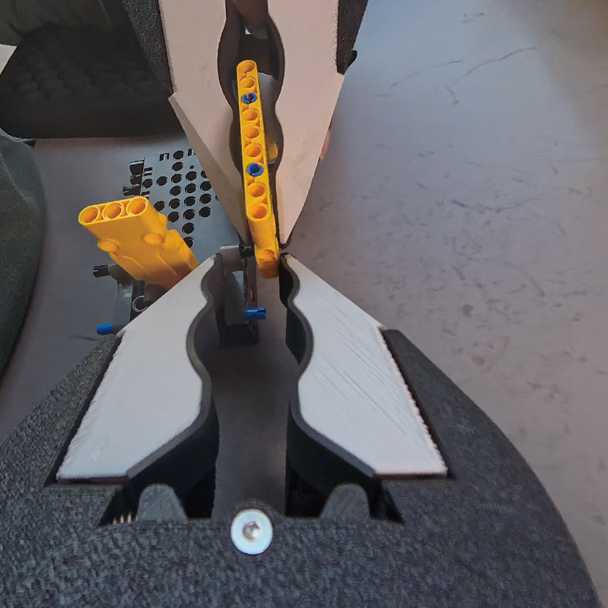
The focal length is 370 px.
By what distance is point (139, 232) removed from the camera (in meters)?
0.106

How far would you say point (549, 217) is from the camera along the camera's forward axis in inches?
7.26

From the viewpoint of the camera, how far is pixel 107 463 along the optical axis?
0.199ft

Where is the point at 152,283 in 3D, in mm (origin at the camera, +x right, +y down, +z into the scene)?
(-61, -8, 136)

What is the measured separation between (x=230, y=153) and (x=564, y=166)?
163 millimetres

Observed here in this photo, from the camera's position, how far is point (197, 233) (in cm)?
18.4

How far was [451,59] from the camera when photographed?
8.99 inches

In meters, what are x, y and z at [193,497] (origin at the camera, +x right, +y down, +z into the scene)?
(-0.047, 0.078, 0.146)

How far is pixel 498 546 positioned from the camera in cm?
5.9

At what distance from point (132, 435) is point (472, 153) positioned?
0.207m

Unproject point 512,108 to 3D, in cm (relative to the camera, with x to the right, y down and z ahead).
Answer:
(10.8, -10.5, 21.1)

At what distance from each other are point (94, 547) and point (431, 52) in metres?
0.282

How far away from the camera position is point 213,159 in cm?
13.6

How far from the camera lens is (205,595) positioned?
0.045 m

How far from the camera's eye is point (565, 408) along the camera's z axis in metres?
0.154
